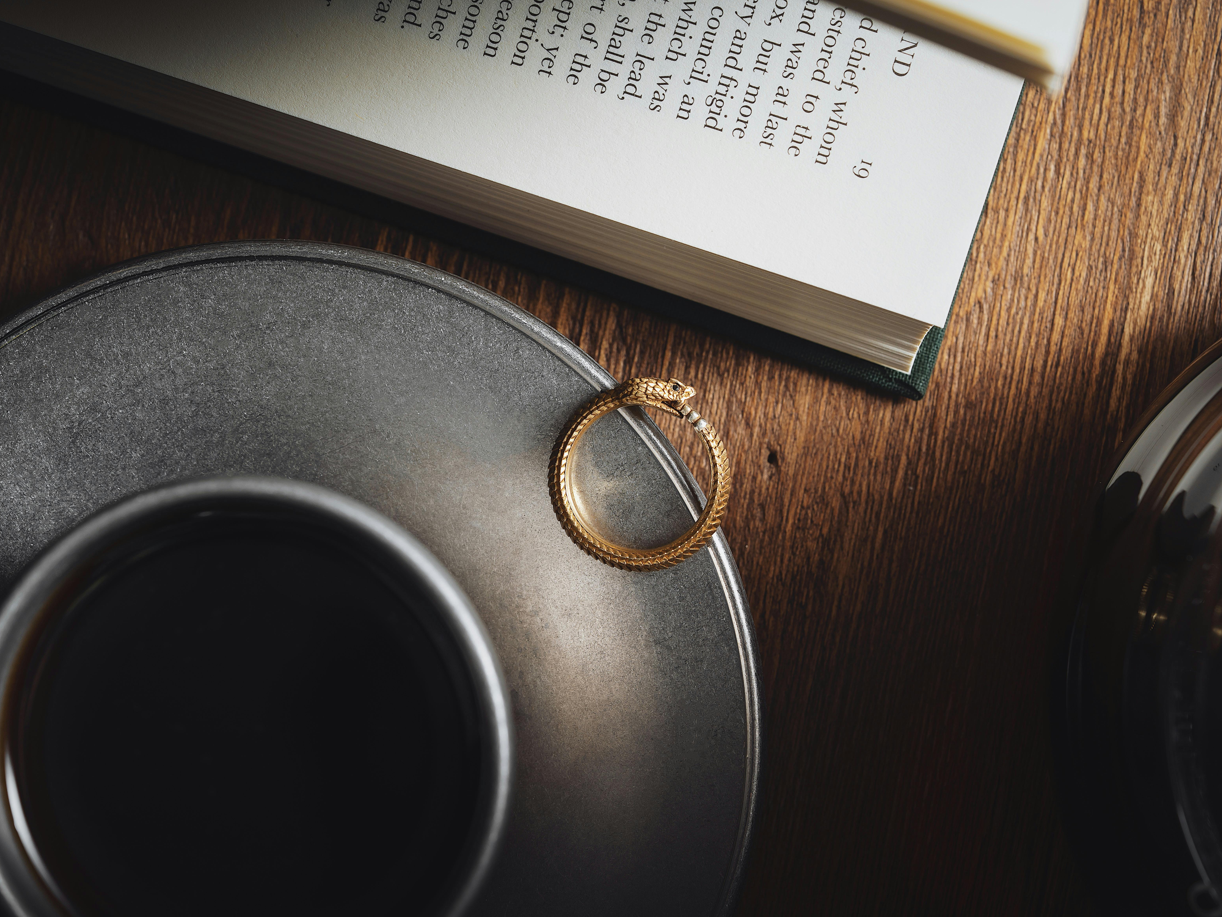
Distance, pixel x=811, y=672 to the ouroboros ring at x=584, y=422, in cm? Just about 5.3 centimeters.
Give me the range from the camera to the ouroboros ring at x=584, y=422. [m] 0.129 meters, roughly.
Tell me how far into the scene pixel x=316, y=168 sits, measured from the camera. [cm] 15.1 centimeters or so.
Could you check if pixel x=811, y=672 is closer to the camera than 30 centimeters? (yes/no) Yes
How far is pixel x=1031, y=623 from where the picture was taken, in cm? Close to 15.2 centimeters.
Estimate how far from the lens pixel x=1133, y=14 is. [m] Roughly 0.154 meters.
